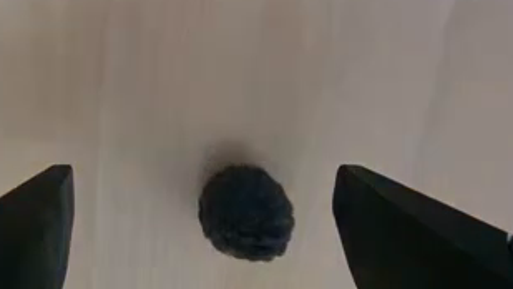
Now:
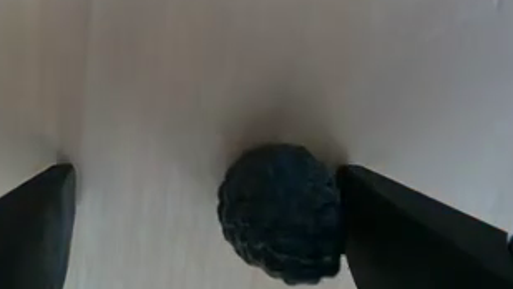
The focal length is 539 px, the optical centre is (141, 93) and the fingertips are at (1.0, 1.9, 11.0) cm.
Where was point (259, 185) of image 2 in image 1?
[227, 193]
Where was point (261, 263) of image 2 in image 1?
[231, 250]
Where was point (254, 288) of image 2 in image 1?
[228, 275]
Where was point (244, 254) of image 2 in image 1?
[219, 245]
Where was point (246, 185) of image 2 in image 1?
[218, 194]
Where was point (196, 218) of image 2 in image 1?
[183, 224]
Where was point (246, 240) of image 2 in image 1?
[220, 232]
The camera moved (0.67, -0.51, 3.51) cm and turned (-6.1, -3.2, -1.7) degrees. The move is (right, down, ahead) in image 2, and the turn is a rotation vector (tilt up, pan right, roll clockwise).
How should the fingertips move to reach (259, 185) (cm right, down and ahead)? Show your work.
Match in image 1: (227, 193)
Lens distortion: small
With the camera's turn undone = (227, 193) rotated by (6.1, 3.2, 1.7) degrees = (255, 138)
Disparity in y = 138 - 185 = -47 px
Pixels from centre = 138 - 93 = 45 px
Depth = (focal length * move down - pixels from centre * move ahead) / disparity = (539 * (-0.51) - 45 * 3.51) / (-47) = (-274.89 - 157.95) / (-47) = -432.84 / (-47) = 9.2 cm
Right of the camera = (x - centre x) * depth / focal length = (259 - 141) * 9.2 / 539 = 2.0 cm
Down from the camera = (y - centre y) * depth / focal length = (185 - 93) * 9.2 / 539 = 1.6 cm
From the fingertips = (right, down, depth) - fingertips = (2.0, 1.6, 9.2) - (1.0, 1.9, 11.0) = (1.0, -0.3, -1.8) cm
Would closing now pinch that exact spot? yes
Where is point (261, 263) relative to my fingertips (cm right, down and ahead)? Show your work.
Match in image 1: (231, 250)
Lens distortion: small
With the camera's turn undone = (231, 250) rotated by (6.1, 3.2, 1.7) degrees = (256, 194)
Disparity in y = 194 - 263 = -69 px
Pixels from centre = 194 - 93 = 101 px
Depth = (focal length * move down - pixels from centre * move ahead) / disparity = (539 * (-0.51) - 101 * 3.51) / (-69) = (-274.89 - 354.51) / (-69) = -629.4 / (-69) = 9.1 cm
Right of the camera = (x - centre x) * depth / focal length = (261 - 141) * 9.1 / 539 = 2.0 cm
Down from the camera = (y - centre y) * depth / focal length = (263 - 93) * 9.1 / 539 = 2.9 cm
From the fingertips = (right, down, depth) - fingertips = (2.0, 2.9, 9.1) - (1.0, 1.9, 11.0) = (1.0, 1.0, -1.9) cm
Would closing now pinch that exact spot? yes
